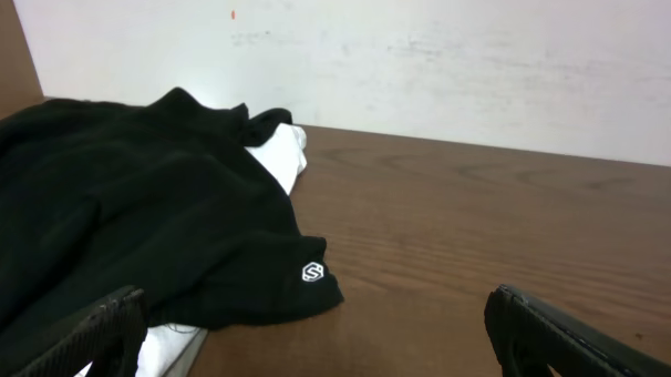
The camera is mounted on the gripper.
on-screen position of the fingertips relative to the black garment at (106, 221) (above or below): Below.
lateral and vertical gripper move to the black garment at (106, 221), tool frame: Left: 17.0 cm, down: 8.4 cm.
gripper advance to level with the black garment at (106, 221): 16.9 cm.
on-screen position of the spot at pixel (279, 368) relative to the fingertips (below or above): Below.
